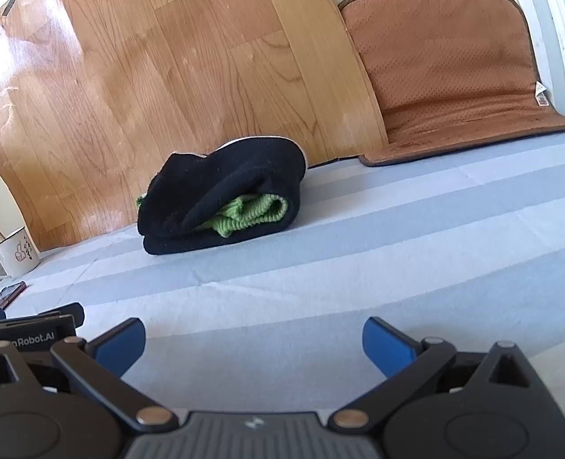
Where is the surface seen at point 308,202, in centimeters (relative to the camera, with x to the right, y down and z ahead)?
(2.8, -2.9, 35.3)

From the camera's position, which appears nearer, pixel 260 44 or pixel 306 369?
pixel 306 369

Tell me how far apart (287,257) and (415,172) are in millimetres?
180

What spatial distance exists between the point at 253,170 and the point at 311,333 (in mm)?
171

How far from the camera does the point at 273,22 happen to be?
16.96 inches

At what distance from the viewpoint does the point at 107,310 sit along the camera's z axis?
10.67 inches

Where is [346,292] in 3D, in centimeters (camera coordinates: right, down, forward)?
(3.9, 3.7, 19.5)

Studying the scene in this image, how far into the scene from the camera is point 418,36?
1.350 ft

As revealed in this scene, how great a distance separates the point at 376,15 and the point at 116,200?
0.551 m

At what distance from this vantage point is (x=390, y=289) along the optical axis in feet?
0.604

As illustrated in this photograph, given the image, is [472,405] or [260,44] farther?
[260,44]

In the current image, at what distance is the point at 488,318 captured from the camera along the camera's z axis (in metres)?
0.136

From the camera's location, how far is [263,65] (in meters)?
0.462

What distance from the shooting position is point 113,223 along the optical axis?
0.583 m

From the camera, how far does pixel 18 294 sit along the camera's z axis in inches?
16.04

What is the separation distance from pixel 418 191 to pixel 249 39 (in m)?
0.345

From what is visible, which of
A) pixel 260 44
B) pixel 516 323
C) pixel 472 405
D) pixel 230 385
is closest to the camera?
pixel 472 405

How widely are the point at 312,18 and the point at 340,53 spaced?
68 mm

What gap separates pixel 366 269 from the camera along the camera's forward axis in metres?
0.210

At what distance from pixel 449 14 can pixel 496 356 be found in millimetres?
532

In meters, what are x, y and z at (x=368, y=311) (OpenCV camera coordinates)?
(0.047, 0.044, 0.173)

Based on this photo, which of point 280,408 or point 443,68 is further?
point 443,68

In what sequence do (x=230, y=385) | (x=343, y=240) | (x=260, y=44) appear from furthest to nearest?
(x=260, y=44) → (x=343, y=240) → (x=230, y=385)
